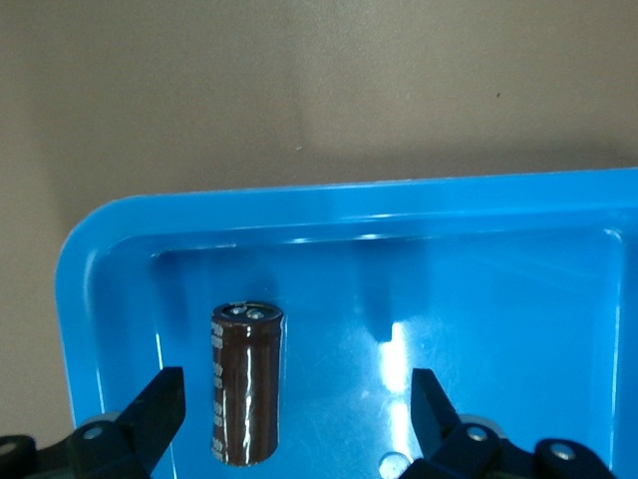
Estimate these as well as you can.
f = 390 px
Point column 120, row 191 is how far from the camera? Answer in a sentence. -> Measured from the camera, point column 120, row 191 is 17.0 centimetres away.
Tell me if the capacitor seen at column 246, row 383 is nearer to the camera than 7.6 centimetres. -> Nope
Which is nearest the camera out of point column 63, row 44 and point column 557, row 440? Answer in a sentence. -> From the camera's viewpoint, the closer of point column 63, row 44 and point column 557, row 440 is point column 557, row 440.
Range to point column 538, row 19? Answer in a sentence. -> The estimated depth of point column 538, row 19 from the camera is 16.3 centimetres.
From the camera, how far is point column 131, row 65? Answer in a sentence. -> Measured from the camera, point column 131, row 65 is 16.3 centimetres away.
